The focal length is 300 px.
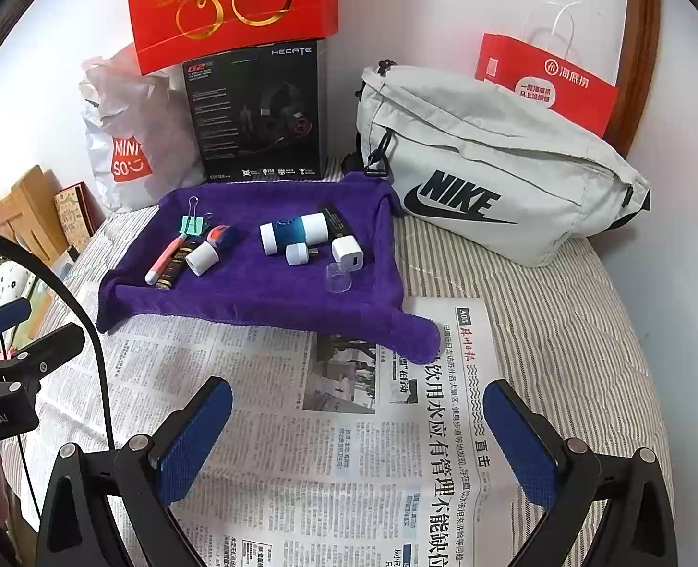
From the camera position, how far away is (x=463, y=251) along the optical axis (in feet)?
1.164

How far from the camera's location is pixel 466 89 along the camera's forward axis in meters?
0.280

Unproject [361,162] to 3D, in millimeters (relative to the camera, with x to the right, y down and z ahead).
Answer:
(20, -204, 468)

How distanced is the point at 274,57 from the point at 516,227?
38.6 centimetres

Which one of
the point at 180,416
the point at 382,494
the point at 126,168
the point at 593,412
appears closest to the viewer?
the point at 180,416

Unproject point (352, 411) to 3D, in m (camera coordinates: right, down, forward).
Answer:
(0.002, 0.105, 0.225)

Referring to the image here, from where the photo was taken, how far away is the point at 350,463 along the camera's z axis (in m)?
0.193

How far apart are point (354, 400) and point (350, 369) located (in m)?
0.029

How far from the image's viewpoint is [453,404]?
224 millimetres

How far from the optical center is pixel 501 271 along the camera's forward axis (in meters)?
0.333

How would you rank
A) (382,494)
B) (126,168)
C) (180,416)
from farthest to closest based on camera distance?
1. (126,168)
2. (382,494)
3. (180,416)

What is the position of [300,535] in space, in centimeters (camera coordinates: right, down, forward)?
(-3.7, 18.2, 15.4)

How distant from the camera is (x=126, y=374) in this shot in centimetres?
23.5

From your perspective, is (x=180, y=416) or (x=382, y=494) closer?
(x=180, y=416)

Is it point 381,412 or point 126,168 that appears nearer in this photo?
point 381,412

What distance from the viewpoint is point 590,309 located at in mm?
293

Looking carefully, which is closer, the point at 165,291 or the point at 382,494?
the point at 382,494

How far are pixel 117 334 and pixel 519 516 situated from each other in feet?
1.469

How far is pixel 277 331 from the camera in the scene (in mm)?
277

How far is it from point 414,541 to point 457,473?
6.4 cm

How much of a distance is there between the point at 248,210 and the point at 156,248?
0.146 meters

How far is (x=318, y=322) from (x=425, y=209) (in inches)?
8.13

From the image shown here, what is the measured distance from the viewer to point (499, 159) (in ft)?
0.933
